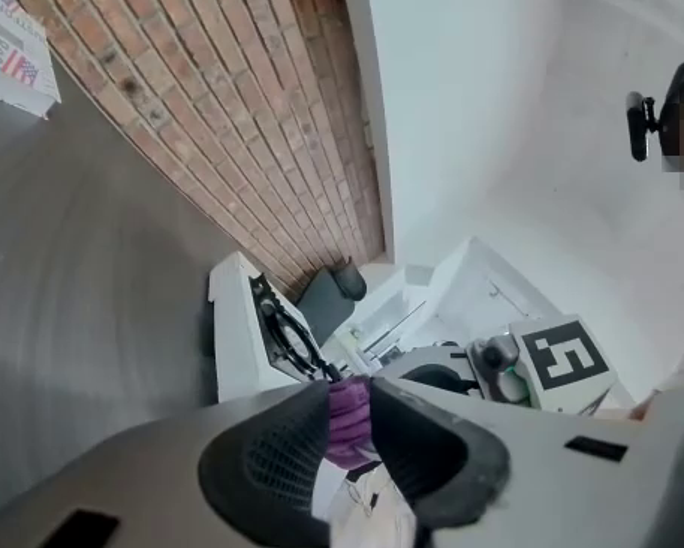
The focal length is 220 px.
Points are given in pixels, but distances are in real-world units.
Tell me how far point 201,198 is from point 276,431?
2.523ft

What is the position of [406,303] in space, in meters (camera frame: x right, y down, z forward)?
(0.771, 0.352, 2.642)

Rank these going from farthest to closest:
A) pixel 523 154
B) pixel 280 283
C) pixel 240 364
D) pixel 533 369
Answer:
pixel 523 154, pixel 280 283, pixel 240 364, pixel 533 369

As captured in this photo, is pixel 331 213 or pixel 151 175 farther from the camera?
pixel 331 213

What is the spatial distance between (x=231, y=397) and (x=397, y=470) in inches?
7.67

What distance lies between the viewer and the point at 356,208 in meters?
1.16

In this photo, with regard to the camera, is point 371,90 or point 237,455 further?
point 371,90

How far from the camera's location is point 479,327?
14.733ft

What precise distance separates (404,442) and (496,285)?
4.10 meters

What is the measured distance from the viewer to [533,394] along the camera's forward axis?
0.11 meters

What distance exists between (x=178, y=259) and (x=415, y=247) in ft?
5.19

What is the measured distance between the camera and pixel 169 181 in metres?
0.54

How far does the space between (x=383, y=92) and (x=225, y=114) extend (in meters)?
0.48

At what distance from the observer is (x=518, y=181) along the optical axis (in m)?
1.82

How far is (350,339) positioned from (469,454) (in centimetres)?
173.3

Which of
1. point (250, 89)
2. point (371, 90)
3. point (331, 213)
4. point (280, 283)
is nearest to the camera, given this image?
point (250, 89)

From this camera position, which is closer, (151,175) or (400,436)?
(400,436)

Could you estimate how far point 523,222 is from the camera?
1.65m

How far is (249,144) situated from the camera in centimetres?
61.6

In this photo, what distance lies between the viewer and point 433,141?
0.89 meters

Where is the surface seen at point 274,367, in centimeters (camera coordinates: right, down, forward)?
(-8.1, 11.3, 25.6)

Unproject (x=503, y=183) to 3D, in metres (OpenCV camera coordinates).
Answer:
(1.593, -0.893, 1.854)

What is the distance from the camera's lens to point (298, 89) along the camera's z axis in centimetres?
56.8
